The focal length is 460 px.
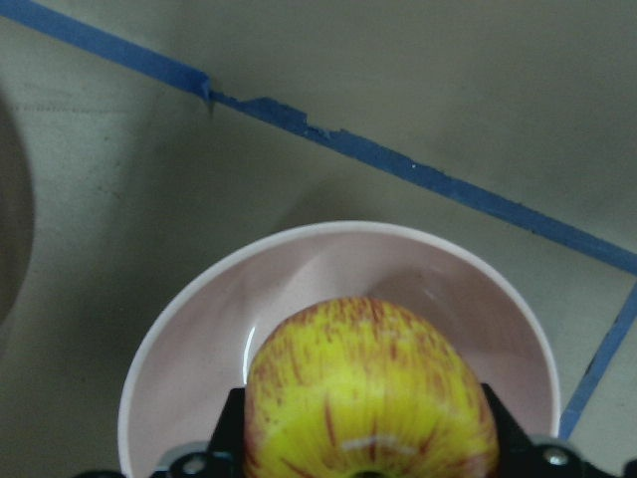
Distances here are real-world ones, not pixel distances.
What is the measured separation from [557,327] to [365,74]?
156 mm

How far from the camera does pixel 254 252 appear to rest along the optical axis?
177 mm

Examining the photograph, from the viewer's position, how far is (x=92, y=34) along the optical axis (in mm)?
185

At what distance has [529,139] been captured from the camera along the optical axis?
21.0cm

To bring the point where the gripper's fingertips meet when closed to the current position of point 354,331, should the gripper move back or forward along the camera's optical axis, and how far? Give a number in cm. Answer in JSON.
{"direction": "back", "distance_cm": 3.5}

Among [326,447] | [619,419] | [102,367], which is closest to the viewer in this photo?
[326,447]

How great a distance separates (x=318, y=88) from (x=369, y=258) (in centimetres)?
7.6

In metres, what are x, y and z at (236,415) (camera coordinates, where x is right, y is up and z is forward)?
(-0.025, -0.051, 0.132)

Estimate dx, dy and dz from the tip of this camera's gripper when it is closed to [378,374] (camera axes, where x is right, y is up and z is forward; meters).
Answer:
(0.002, 0.024, -0.045)

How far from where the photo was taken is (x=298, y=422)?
112 millimetres

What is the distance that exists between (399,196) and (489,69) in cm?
6.7

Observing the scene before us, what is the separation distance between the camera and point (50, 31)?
183mm

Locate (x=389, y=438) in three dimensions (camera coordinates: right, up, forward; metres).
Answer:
(0.016, -0.048, 0.110)

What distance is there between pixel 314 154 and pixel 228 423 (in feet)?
0.387

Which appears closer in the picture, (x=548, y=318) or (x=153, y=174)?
(x=153, y=174)

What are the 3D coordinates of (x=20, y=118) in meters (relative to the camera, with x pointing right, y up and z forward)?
(-0.125, 0.050, 0.189)

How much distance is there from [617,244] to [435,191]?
97 mm

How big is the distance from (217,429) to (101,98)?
14.3cm

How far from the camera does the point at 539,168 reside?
0.213m

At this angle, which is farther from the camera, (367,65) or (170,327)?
(367,65)

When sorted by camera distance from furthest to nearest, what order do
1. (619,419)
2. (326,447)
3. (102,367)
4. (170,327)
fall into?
1. (619,419)
2. (102,367)
3. (170,327)
4. (326,447)

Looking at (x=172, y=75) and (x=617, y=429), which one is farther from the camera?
(x=617, y=429)

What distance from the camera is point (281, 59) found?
0.193 metres

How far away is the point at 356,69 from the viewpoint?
0.645ft

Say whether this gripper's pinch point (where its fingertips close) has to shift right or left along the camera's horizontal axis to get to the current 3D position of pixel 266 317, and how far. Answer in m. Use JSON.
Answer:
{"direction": "left", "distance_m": 0.036}

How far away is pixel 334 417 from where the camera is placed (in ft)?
0.364

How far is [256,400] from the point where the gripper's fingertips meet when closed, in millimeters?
52
